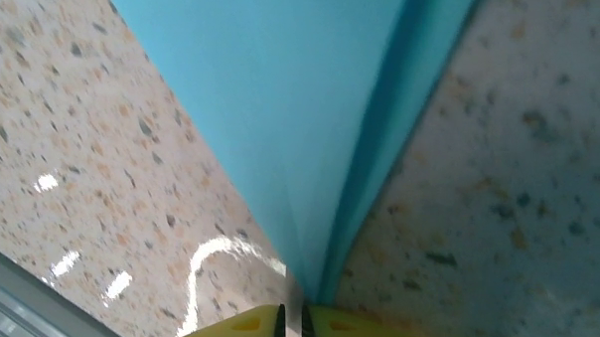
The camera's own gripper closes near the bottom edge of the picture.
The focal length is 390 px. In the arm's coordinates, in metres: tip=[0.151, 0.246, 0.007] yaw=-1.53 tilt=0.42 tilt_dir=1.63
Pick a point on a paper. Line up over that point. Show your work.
Paper: pixel (301, 48)
Spot straight below the gripper: (298, 315)
Gap right in the picture ≈ 0.002 m
Gap up in the picture ≈ 0.063 m
Picture right, in the arm's axes = (cos(yaw), sin(yaw)) = (cos(-1.53), sin(-1.53)) = (0.041, -0.999)
Picture up, in the arm's axes = (-sin(yaw), cos(yaw)) = (0.999, 0.041)
Move = gap right · picture right + gap up · picture up = 0.002 · (0.041, -0.999) + 0.063 · (0.999, 0.041) = (0.063, 0.001) m
New position = tip + move = (0.151, 0.246) + (0.063, 0.001) = (0.214, 0.247) m
Length of the move = √(0.063² + 0.001²) = 0.063 m
Already lined up (within 0.02 m)? 0.063 ≥ 0.02, so no
